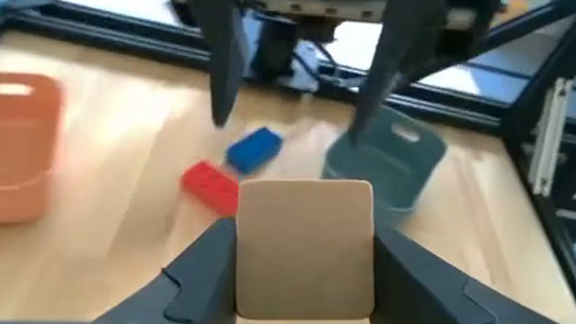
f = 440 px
(1) Which is closer to where the photo was taken from, the spot at (479,192) or the spot at (233,291)?
Solution: the spot at (233,291)
(2) distance camera the spot at (467,263)
In centimetres, please. A rough figure will do.
Solution: 48 centimetres
(3) What's the camera's distance to the spot at (267,256), in centimetres? A rough figure will do.
Solution: 9 centimetres
(4) Given the spot at (75,156) and the spot at (205,10), return the one closer to the camera.
Solution: the spot at (205,10)
(5) Need depth of the spot at (401,130) from the camera. In centimetres, please. A rough figure will do.
Solution: 55 centimetres
(6) For the log: distance between the spot at (75,156) and the spot at (205,10), in centimetres? A rough figure will do.
Solution: 28 centimetres
(7) how far is the spot at (479,192) from the spot at (233,291) in real life
In centimetres, please. A rough figure will do.
Solution: 55 centimetres
